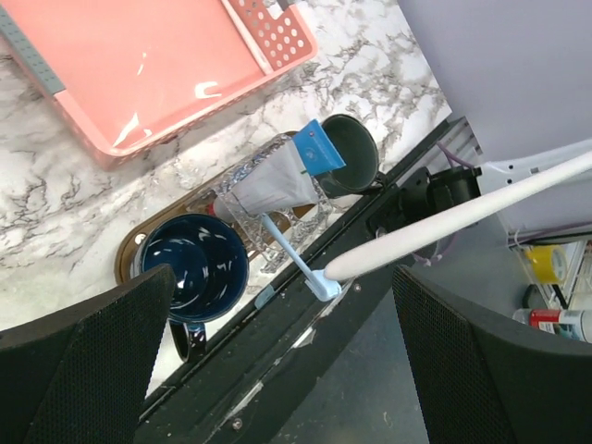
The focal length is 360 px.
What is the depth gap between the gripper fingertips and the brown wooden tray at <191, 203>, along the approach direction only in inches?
6.7
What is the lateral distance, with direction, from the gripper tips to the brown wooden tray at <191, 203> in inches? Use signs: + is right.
-4.0
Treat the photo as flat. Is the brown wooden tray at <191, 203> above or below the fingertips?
Above
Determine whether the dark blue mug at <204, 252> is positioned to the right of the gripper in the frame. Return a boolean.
False
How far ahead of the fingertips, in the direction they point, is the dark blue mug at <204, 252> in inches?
4.9
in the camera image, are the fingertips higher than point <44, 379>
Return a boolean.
True
